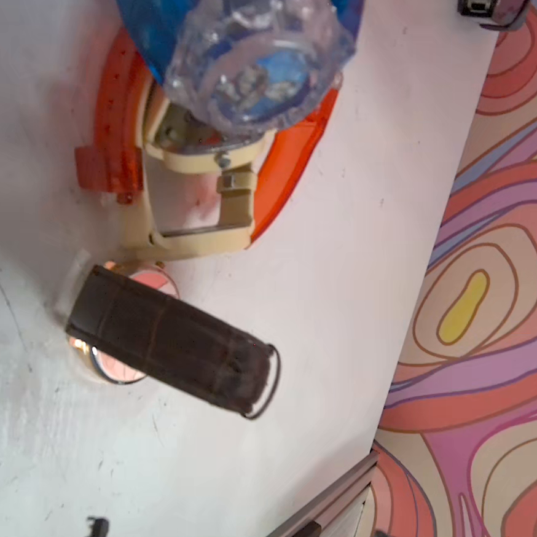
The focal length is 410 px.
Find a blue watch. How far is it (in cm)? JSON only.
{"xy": [254, 74], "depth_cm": 9.4}
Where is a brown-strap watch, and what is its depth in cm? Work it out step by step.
Position in the image: (168, 341)
Edges: (158, 380), (193, 306)
Apparent span = sqrt((193 - 158)**2 + (380 - 306)**2) = 82 px
Physical span ~ 1.9 cm
Distance from the camera = focal length * physical span / apparent span = 410 * 1.9 / 82 = 9.5 cm
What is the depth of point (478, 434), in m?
0.508
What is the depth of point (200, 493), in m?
0.220
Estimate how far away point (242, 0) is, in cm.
8.2
